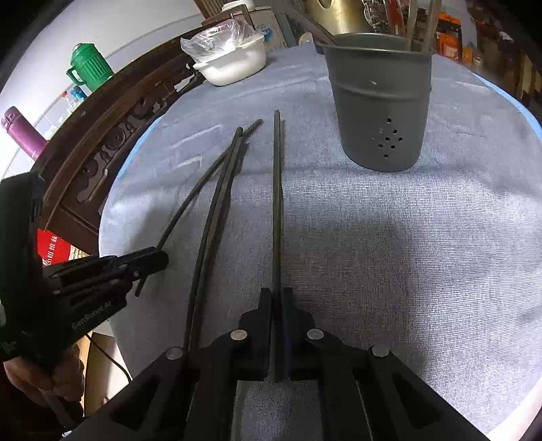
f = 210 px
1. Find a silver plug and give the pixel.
This image doesn't seem to have a silver plug in it.
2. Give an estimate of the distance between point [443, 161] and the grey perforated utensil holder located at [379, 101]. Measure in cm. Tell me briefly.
About 9.4 centimetres apart.
